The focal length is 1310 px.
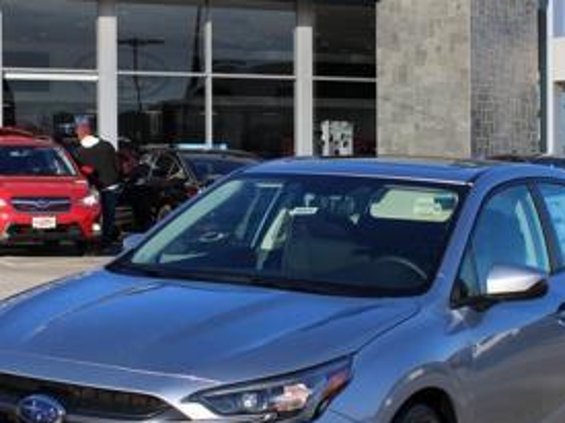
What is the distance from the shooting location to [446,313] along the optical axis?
5.01 m

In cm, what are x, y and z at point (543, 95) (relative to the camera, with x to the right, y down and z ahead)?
(634, -282, 3226)

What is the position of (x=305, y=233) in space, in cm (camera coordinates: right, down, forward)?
(10, 9, 559)

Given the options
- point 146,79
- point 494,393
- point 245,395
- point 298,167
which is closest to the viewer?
point 245,395

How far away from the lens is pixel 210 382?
4.21 meters

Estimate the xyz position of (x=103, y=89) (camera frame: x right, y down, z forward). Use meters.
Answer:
(-3.73, -2.55, 27.27)

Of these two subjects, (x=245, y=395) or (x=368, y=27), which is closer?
(x=245, y=395)

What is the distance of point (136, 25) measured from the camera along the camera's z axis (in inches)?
1095

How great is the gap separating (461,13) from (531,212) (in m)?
23.3

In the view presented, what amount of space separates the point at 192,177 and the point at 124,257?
14.4 meters

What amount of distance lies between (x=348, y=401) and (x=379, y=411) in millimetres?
143

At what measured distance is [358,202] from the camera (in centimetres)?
573

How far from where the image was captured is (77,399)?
168 inches

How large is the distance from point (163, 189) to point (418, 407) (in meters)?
16.1

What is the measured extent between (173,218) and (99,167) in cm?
1278

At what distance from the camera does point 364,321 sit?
4.68 metres

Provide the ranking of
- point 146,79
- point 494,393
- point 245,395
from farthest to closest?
point 146,79 > point 494,393 > point 245,395

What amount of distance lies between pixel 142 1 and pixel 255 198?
2251 centimetres

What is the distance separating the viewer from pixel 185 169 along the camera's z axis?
2042cm

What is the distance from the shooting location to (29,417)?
429cm

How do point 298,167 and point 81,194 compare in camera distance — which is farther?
point 81,194

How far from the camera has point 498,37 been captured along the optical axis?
29.5m

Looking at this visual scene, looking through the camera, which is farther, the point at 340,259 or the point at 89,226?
the point at 89,226
